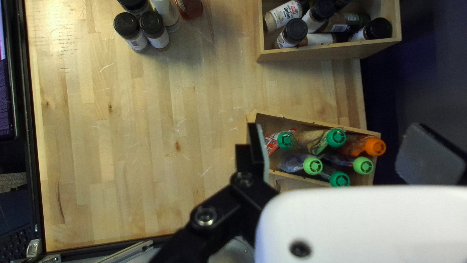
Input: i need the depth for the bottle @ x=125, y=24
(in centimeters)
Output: About 47.8 cm.
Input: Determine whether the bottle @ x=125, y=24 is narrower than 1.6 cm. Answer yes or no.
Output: No.
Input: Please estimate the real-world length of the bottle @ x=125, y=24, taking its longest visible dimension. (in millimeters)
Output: About 86 mm.
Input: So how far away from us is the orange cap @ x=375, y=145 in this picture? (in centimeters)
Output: About 45.0 cm.
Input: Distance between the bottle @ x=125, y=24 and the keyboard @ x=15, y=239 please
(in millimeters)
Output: About 523 mm.
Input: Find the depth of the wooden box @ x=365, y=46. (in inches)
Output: About 20.6 in.
